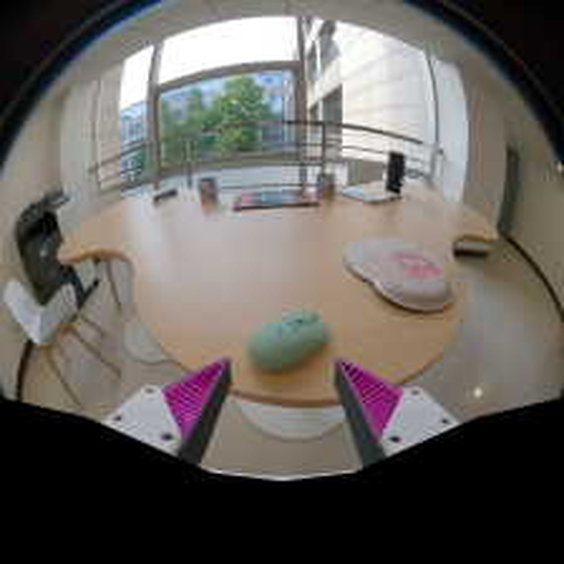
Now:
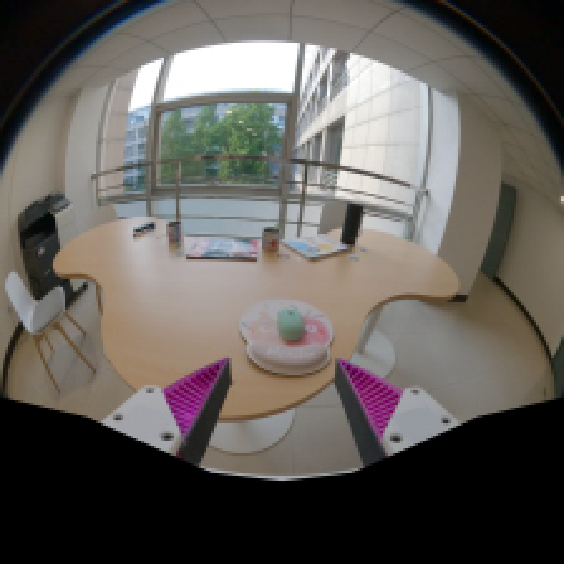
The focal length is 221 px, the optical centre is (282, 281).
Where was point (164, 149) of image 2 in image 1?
[165, 130]
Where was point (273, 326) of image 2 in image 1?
[384, 262]
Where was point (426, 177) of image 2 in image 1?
[438, 136]
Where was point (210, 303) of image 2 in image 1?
[293, 246]
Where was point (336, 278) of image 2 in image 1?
[406, 219]
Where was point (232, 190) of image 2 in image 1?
[247, 158]
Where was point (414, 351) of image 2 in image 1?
hidden
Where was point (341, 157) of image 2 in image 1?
[349, 120]
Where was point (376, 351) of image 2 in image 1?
hidden
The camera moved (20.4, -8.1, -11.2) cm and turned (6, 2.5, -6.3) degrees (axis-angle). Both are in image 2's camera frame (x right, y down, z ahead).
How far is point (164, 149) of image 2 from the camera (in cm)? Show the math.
In image 1: (165, 130)
Lens distortion: too large to triangulate
Estimated depth ≈ 183.1 cm
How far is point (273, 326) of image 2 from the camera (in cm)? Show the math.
In image 1: (384, 262)
Lens distortion: too large to triangulate
Estimated depth ≈ 52.1 cm
